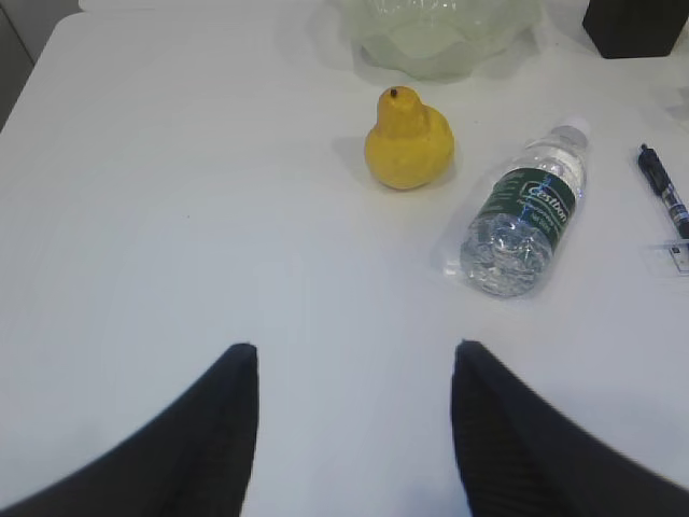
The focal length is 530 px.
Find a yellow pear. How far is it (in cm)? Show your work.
Pixel: (410, 142)
Opposite edges: (396, 189), (423, 105)
Size in pixels = √((423 - 396)² + (189 - 105)²) = 88 px
Actual size ≈ 7.2 cm
Depth = focal length · actual size / size in pixels = 530 · 7.2 / 88 = 43.4 cm
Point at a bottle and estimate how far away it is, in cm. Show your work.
Pixel: (518, 228)
Opposite edges: (497, 183), (566, 225)
Size in pixels = √((566 - 497)² + (225 - 183)²) = 81 px
Actual size ≈ 5.7 cm
Depth = focal length · actual size / size in pixels = 530 · 5.7 / 81 = 37.3 cm
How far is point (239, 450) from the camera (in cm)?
10.1
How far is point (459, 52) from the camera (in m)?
0.53
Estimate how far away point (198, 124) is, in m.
0.52
